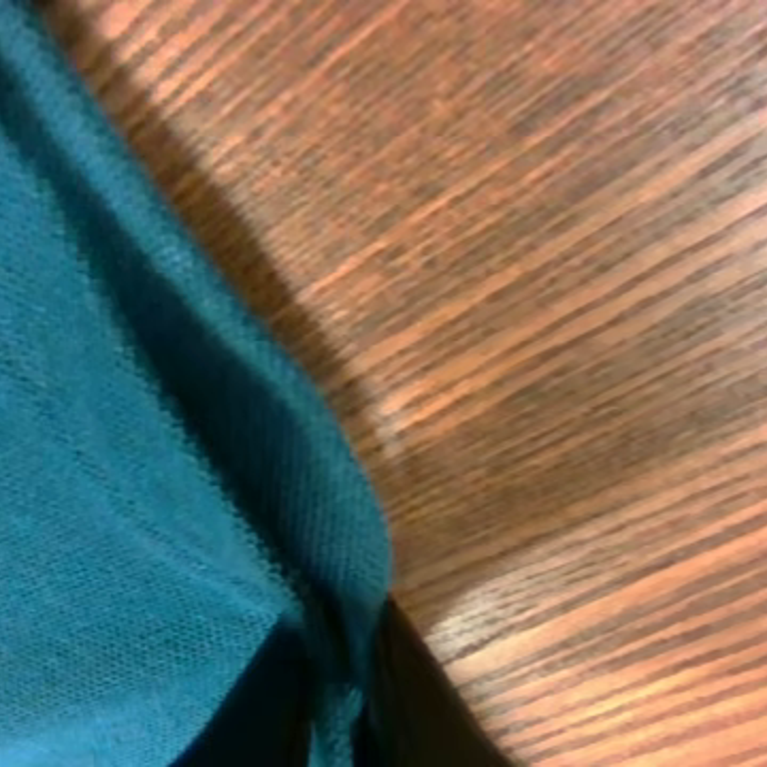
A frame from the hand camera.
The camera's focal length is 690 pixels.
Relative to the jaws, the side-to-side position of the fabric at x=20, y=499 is 0.04 m left.
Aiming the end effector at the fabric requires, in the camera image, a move up.
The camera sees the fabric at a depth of 0.09 m.
